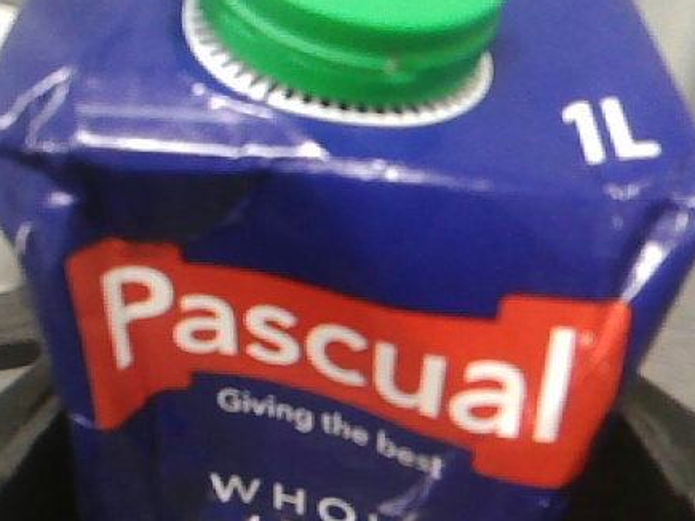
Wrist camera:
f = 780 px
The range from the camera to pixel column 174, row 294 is 7 centimeters.
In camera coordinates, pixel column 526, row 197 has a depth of 6 centimeters.
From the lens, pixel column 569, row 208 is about 6 centimeters away.
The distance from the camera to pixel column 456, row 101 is 7 centimeters.
